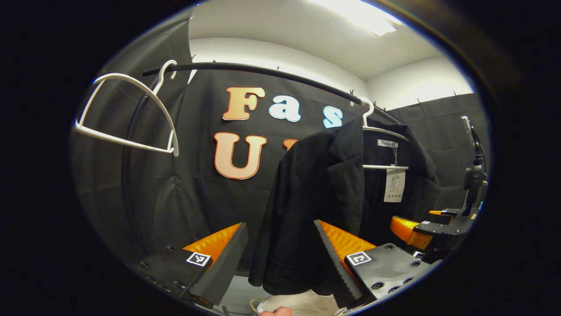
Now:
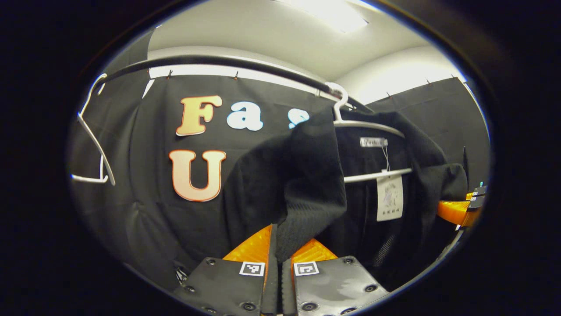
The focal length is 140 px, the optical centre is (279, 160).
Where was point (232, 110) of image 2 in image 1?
[274, 102]
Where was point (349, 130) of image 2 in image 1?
[371, 133]
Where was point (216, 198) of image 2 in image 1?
[253, 177]
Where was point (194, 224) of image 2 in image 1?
[227, 199]
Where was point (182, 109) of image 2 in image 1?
[228, 96]
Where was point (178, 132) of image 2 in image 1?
[224, 117]
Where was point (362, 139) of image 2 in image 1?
[379, 140]
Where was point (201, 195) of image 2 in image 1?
[239, 174]
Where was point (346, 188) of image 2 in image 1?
[364, 173]
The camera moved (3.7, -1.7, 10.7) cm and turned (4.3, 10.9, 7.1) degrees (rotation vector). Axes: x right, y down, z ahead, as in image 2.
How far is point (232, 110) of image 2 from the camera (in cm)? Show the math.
Match in image 1: (274, 102)
Lens distortion: too large to triangulate
Depth ≈ 78.5 cm
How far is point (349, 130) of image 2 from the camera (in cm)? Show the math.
Match in image 1: (371, 133)
Lens distortion: too large to triangulate
Depth ≈ 20.3 cm
